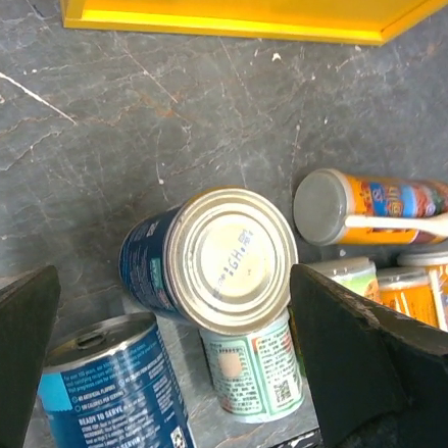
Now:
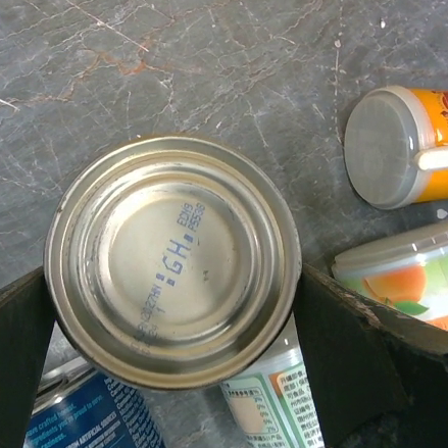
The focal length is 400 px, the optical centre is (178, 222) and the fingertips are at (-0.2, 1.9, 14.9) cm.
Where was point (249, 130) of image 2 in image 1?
[237, 175]
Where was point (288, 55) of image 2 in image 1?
[267, 128]
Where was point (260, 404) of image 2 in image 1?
[242, 357]
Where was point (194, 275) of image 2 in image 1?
[243, 271]
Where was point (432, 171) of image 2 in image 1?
[350, 227]
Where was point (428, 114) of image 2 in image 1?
[353, 193]
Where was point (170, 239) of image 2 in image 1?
[233, 249]
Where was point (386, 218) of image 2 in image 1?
[311, 250]
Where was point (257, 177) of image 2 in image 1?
[280, 220]
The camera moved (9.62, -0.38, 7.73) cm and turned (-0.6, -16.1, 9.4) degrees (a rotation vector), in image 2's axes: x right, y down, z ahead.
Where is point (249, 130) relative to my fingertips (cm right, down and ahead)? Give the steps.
Same point in image 1: (237, 175)
Lens distortion: small
Corrected for the turn = (237, 175) rotated by (0.6, 16.1, -9.4) degrees = (350, 147)
Parallax in x = 350 - 249 = 101 px
Pixels from centre = 350 - 178 = 172 px
Depth = (focal length * move right - pixels from centre * move ahead) / parallax = (400 * 9.62 - 172 * 7.73) / 101 = (3848 - 1329.56) / 101 = 2518.44 / 101 = 24.9 cm
Right of the camera = (x - centre x) * depth / focal length = (249 - 178) * 24.9 / 400 = 4.4 cm
Down from the camera = (y - centre y) * depth / focal length = (130 - 222) * 24.9 / 400 = -5.7 cm
From the fingertips = (right, down, depth) - fingertips = (4.4, -5.7, 24.9) - (-0.2, 1.9, 14.9) = (4.6, -7.6, 10.0) cm
Between the fingers? no
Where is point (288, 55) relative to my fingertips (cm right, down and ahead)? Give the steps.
Same point in image 1: (267, 128)
Lens distortion: small
Corrected for the turn = (267, 128) rotated by (0.6, 16.1, -9.4) degrees = (377, 89)
Parallax in x = 377 - 288 = 89 px
Pixels from centre = 377 - 178 = 199 px
Depth = (focal length * move right - pixels from centre * move ahead) / parallax = (400 * 9.62 - 199 * 7.73) / 89 = (3848 - 1538.27) / 89 = 2309.73 / 89 = 26.0 cm
Right of the camera ≈ 7.2 cm
Down from the camera ≈ -11.0 cm
From the fingertips = (right, down, depth) - fingertips = (7.2, -11.0, 26.0) - (-0.2, 1.9, 14.9) = (7.4, -12.9, 11.1) cm
Between the fingers? no
